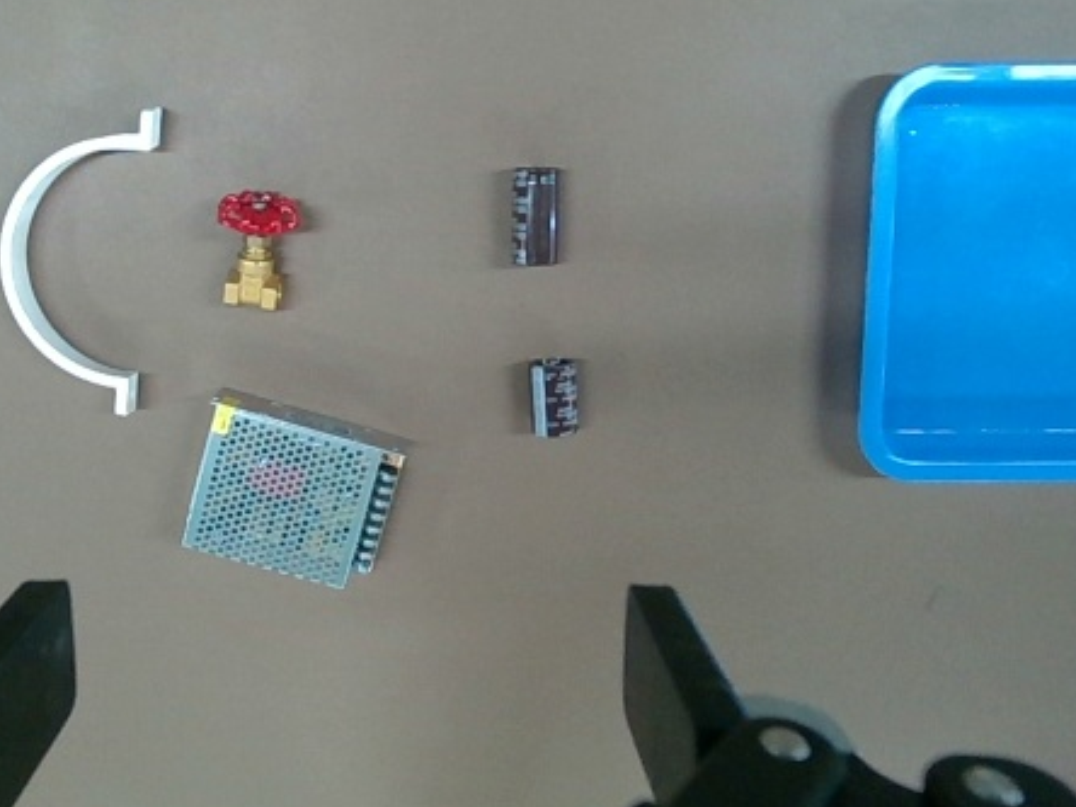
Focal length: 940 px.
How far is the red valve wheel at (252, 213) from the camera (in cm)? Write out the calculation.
Physical span ≈ 4.9 cm
Opposite edges: (219, 213), (299, 213)
Span in the image = 299 - 219 = 80 px
Distance = focal length * physical span / span in the image = 940 * 4.9 / 80 = 57.6 cm
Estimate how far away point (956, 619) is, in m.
0.64
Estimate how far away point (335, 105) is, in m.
0.61
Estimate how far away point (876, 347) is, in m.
0.59
